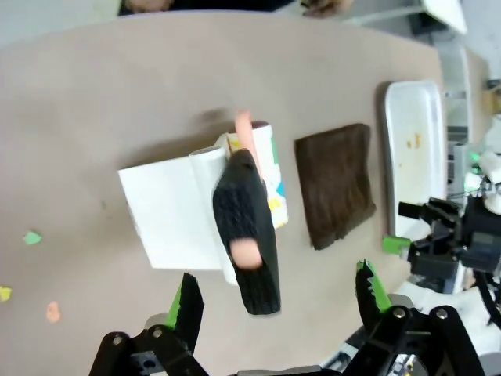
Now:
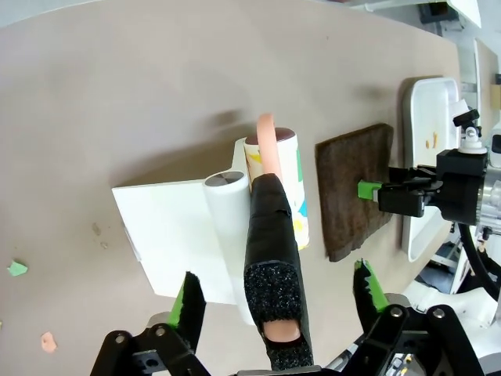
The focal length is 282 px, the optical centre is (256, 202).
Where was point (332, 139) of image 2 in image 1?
[309, 136]
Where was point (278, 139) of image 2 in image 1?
[253, 128]
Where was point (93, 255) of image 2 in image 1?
[99, 229]
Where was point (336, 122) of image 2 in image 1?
[312, 121]
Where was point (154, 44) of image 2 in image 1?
[152, 55]
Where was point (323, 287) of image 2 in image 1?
[311, 276]
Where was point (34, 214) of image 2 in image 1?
[51, 191]
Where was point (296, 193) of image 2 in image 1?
[272, 175]
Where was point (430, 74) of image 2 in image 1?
[409, 78]
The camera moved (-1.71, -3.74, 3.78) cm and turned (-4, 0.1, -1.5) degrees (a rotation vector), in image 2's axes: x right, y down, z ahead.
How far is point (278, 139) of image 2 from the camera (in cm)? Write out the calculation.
Same point in image 1: (253, 128)
Lens distortion: small
Without the rotation = (253, 128) rotated by (4, -0.1, 1.5) degrees = (255, 106)
Shift in y = 106 - 139 = -33 px
Pixels from centre = 106 - 202 = -96 px
Depth = (focal length × move down - pixels from centre × move ahead) / shift = (282 × (-3.74) - (-96) × 3.78) / (-33) = (-1054.68 - (-362.88)) / (-33) = -691.8 / (-33) = 21.0 cm
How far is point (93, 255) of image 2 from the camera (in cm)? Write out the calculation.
Same point in image 1: (99, 229)
Lens distortion: too large to triangulate
Depth by eye ≈ 19.7 cm
